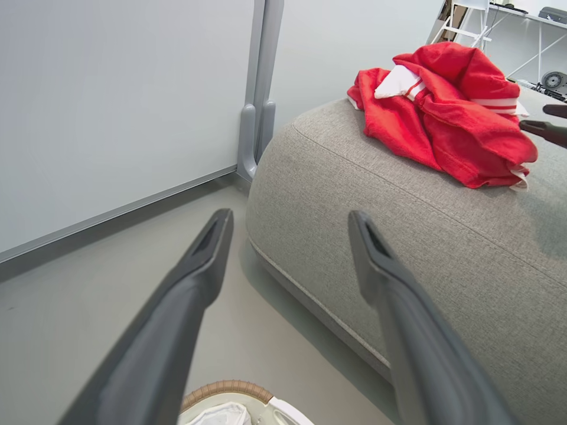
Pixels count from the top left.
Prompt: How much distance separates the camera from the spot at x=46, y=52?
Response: 34.3 centimeters

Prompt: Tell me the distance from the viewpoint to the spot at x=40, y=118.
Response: 37.9 centimeters

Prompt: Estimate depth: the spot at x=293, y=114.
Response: 81.1 centimeters

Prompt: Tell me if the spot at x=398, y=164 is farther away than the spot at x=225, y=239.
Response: Yes

